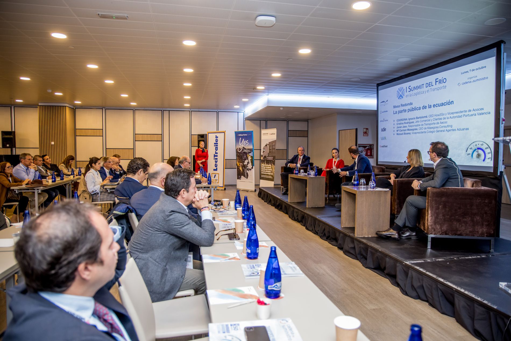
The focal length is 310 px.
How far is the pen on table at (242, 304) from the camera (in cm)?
140.1
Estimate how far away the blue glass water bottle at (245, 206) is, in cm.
331.6
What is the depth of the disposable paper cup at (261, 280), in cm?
154.1
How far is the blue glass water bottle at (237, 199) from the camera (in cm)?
379.7
